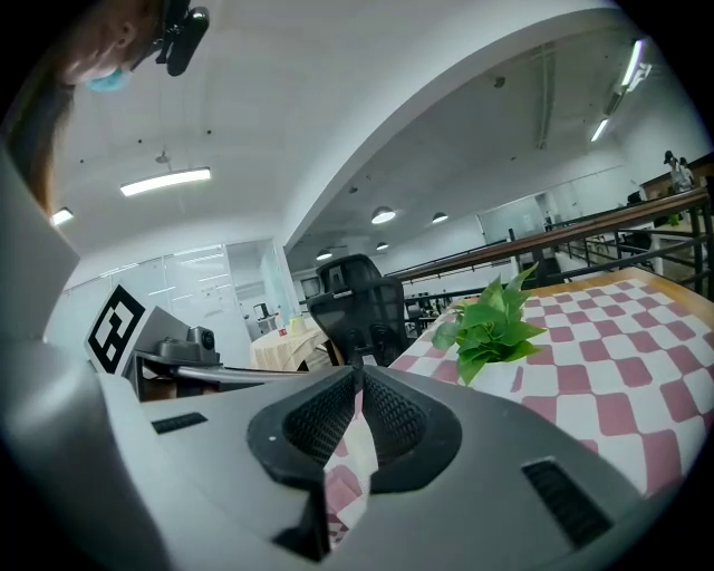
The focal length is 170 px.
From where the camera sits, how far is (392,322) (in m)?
0.819

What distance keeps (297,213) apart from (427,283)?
499.4cm

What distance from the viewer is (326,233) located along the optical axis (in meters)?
5.079

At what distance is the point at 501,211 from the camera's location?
3.540 m

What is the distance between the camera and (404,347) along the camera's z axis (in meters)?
0.851

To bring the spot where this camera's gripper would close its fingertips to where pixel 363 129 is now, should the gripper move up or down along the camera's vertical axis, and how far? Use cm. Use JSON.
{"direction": "up", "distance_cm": 137.9}

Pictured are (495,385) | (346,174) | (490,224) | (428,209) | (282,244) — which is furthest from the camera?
(428,209)

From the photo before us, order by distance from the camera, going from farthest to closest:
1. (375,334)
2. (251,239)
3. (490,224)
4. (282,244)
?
(490,224)
(282,244)
(251,239)
(375,334)

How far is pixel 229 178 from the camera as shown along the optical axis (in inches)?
90.63

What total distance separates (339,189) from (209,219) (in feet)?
8.108

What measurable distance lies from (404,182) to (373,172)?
1.025m

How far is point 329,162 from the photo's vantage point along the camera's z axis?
1584 mm

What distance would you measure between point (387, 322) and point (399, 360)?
1.106 feet

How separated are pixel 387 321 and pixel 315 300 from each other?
0.387 metres

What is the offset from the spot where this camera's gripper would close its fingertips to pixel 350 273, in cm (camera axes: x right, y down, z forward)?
(-1.3, -10.2, 67.5)

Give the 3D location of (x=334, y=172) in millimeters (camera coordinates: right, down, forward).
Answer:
(-218, -1161, 1553)

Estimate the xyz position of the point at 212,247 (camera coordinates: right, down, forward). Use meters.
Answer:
(-2.454, -0.642, 2.358)

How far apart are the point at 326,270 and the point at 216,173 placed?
122.14 inches

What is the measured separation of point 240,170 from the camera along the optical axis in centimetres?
226.0

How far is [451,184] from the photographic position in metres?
4.058

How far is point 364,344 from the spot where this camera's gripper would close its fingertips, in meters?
0.847

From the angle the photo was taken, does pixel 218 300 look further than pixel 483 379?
Yes

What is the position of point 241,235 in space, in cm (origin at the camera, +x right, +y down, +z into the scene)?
(-206.4, -88.0, 266.7)

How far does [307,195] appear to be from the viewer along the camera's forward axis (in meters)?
2.099

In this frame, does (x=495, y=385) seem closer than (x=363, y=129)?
Yes

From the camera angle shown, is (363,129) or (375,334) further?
(363,129)

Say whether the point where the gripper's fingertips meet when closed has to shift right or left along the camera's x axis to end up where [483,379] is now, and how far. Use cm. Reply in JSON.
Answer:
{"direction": "right", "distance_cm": 22.4}
